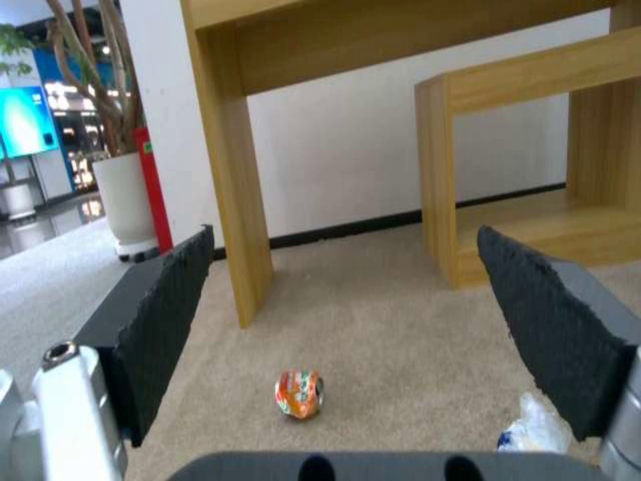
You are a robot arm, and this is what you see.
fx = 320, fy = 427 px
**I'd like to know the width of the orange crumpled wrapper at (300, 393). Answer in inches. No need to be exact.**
~4 in

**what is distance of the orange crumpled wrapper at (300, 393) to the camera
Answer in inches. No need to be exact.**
~25 in

